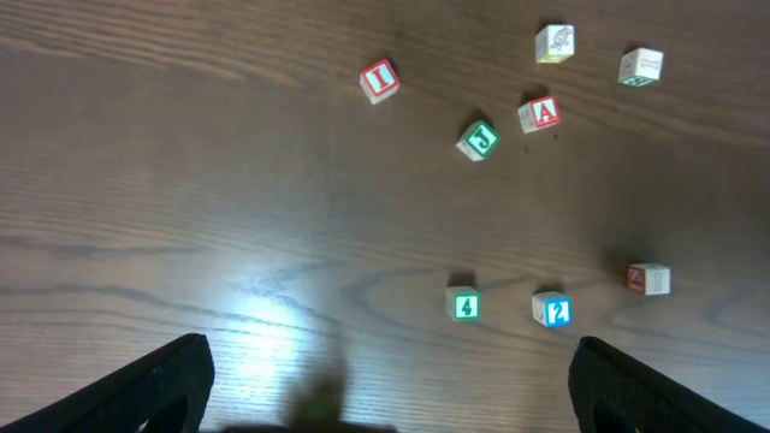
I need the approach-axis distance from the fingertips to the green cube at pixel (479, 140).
331 mm.

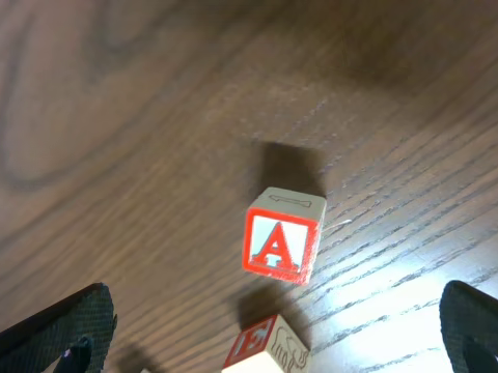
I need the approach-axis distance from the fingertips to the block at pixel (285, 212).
46 mm.

